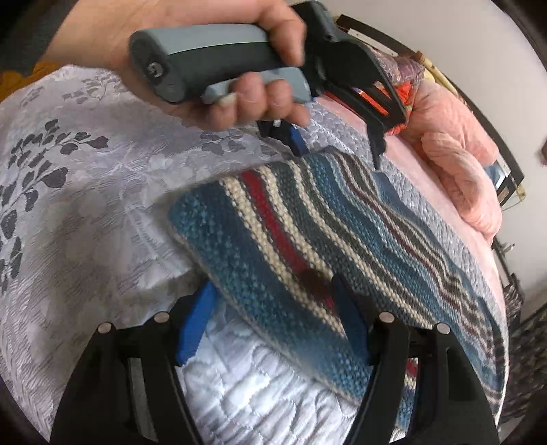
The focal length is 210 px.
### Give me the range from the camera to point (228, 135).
21.6 cm

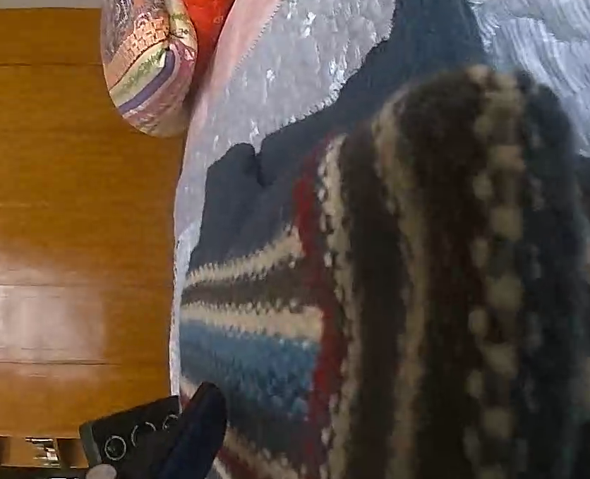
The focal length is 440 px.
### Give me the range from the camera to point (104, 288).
190.0 cm

